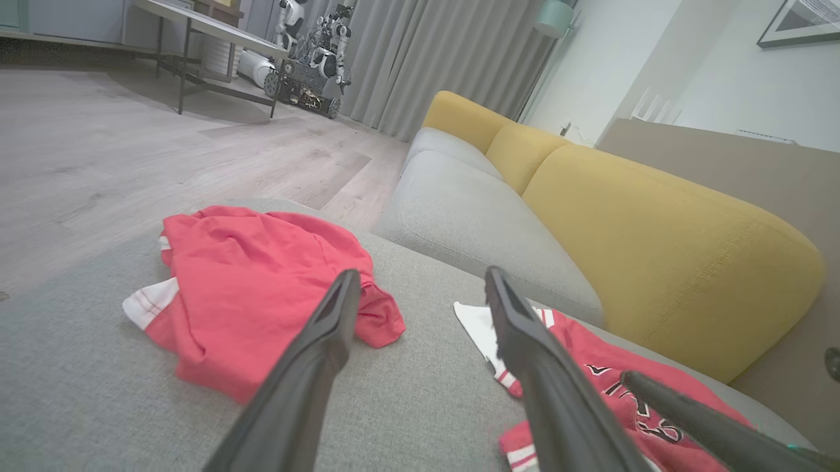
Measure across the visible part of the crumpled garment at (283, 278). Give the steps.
Real span ≈ 18.9 cm
Endpoints: (147, 334), (362, 246)
Apparent span = √((362 - 147)² + (334 - 246)²) = 232 px
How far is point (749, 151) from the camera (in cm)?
93.3
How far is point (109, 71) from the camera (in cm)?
172.5
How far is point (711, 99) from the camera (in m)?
1.445
